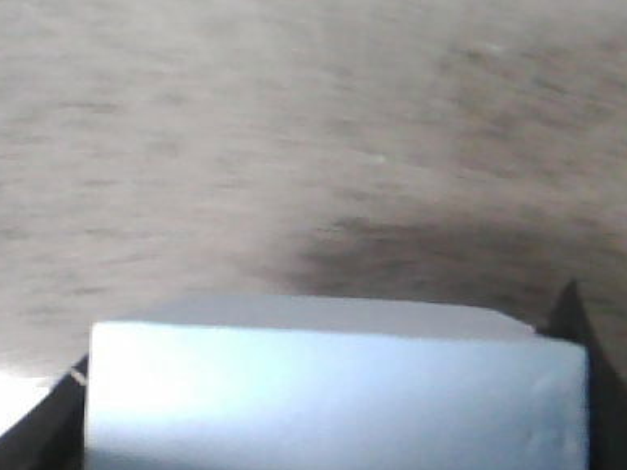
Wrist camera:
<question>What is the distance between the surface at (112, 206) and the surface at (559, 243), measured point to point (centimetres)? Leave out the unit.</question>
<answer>11.2</answer>
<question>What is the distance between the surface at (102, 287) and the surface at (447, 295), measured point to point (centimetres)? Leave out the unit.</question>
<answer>8.6</answer>
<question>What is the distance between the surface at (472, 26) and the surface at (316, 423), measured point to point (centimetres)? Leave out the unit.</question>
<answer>13.3</answer>
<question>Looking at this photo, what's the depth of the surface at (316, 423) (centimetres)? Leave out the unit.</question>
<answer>10.0</answer>
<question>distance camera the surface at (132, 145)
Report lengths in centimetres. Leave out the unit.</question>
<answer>20.4</answer>
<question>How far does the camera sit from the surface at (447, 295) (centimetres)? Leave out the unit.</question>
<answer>19.8</answer>
